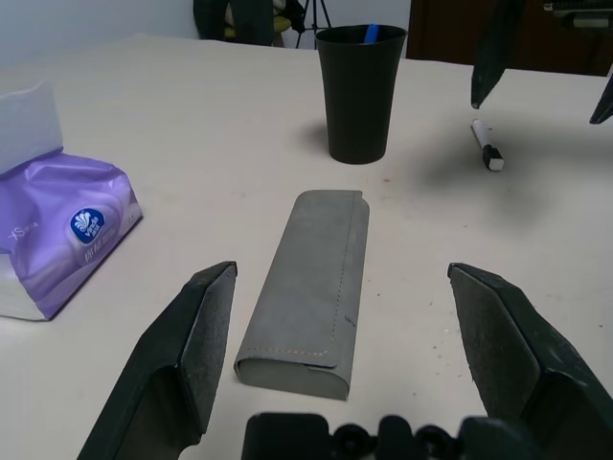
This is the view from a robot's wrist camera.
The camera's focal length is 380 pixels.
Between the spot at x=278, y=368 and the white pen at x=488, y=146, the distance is 12.1 inches.
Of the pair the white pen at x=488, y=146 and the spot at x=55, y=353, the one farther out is the white pen at x=488, y=146.
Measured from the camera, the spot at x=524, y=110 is 18.0 inches away.
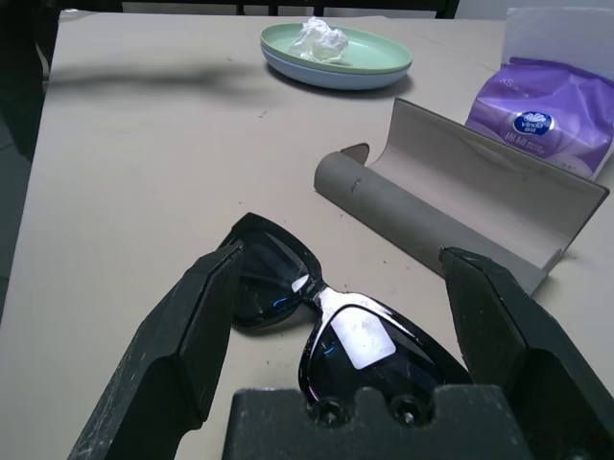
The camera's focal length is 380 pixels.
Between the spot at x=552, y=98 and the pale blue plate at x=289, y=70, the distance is 10.0 inches.
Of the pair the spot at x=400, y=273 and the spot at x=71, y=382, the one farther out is the spot at x=400, y=273.
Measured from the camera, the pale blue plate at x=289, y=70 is 16.3 inches away.
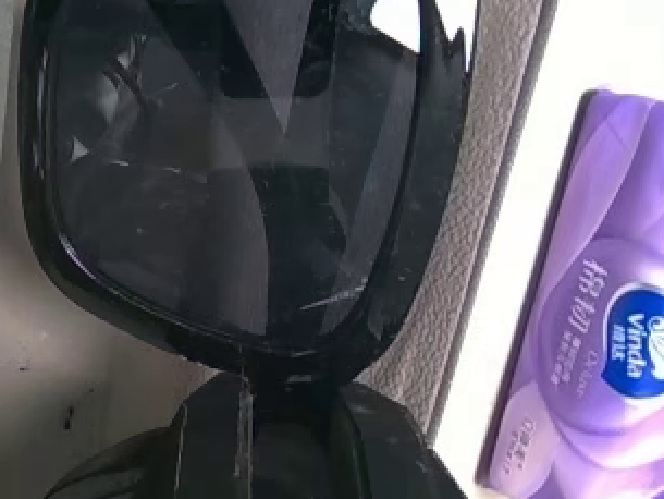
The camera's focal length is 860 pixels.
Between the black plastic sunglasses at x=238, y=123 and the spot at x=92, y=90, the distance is 0.7 inches.
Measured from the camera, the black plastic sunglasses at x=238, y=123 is 4.2 inches away.
